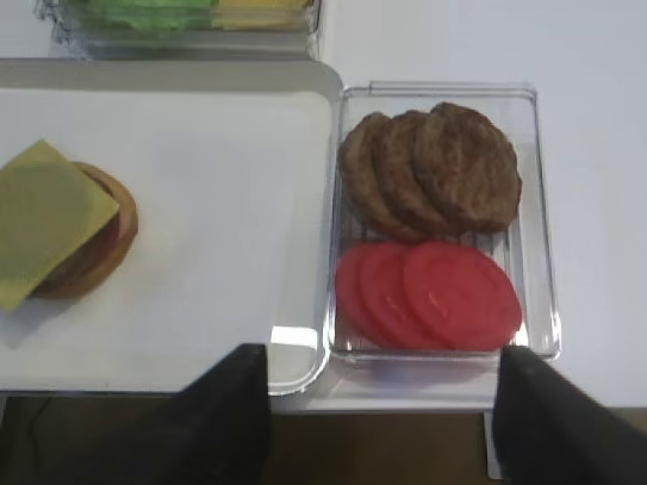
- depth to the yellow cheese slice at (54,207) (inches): 14.5
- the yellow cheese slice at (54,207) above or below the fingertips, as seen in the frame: above
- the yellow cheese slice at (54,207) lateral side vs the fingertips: left
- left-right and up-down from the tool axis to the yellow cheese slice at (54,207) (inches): left 8.1, then down 1.3
